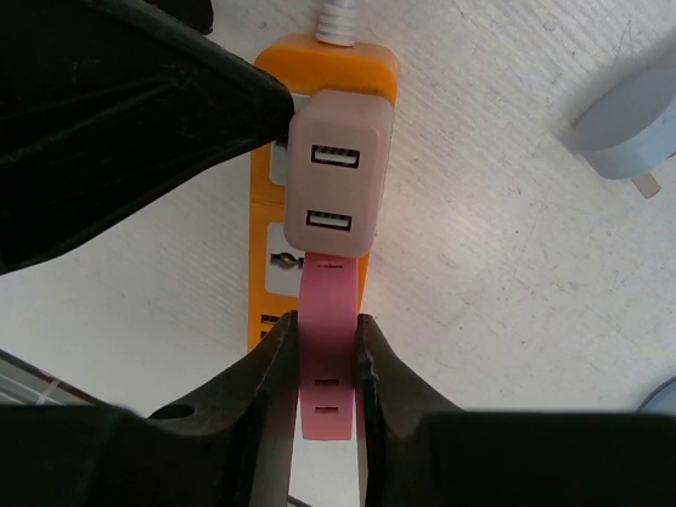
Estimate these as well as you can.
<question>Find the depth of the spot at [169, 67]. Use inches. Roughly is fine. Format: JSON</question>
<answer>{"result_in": 4}</answer>
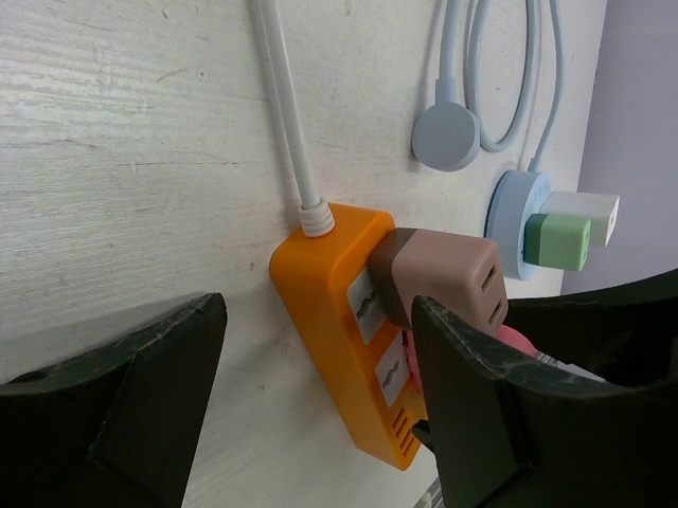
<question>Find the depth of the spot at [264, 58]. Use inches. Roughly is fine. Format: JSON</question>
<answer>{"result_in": 6}</answer>
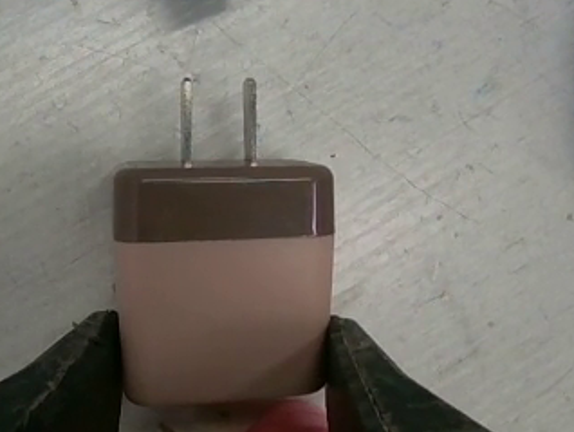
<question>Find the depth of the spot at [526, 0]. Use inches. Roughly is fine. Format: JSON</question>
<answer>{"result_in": 7}</answer>
